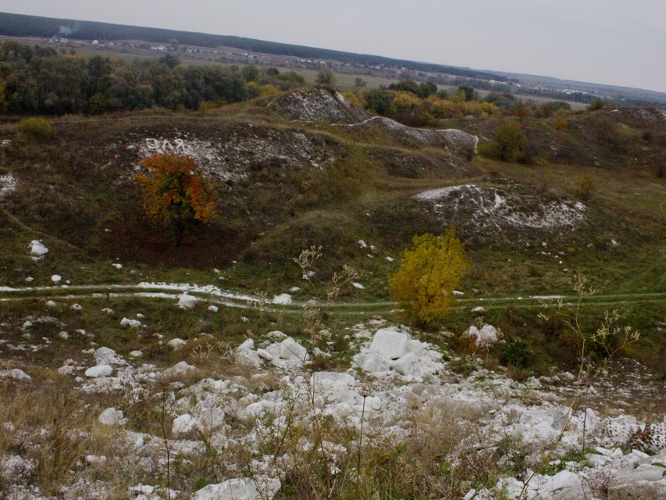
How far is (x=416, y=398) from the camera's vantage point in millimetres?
10764

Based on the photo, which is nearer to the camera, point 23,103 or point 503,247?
point 503,247

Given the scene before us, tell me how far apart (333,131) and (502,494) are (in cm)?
5067

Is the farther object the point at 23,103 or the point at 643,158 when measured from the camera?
the point at 643,158

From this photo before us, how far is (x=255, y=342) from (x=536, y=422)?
418 inches

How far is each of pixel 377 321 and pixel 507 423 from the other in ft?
38.4

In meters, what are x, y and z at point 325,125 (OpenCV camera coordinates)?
(-0.90, -15.88, 53.19)

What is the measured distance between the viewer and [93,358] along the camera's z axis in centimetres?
1407

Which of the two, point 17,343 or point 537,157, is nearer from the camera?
point 17,343

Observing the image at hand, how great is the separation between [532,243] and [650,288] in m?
8.01

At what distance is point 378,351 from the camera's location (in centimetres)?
1560

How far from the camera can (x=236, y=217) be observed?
29850 mm

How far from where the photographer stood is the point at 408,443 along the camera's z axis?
6011 millimetres

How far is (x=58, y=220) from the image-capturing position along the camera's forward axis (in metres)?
24.1

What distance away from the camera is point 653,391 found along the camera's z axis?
50.9ft

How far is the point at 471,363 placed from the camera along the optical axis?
16.3 metres

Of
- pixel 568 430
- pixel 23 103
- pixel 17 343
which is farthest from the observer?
pixel 23 103

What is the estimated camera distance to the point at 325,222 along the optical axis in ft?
97.0

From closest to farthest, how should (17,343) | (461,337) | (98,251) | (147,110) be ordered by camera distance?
(17,343), (461,337), (98,251), (147,110)

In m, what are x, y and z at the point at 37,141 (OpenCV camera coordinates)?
(-21.52, -7.89, 30.44)

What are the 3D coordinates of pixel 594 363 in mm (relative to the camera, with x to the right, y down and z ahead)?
(11283, 4900, 17990)

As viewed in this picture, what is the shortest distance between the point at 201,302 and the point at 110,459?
14457 mm

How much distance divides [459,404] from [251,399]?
489 centimetres
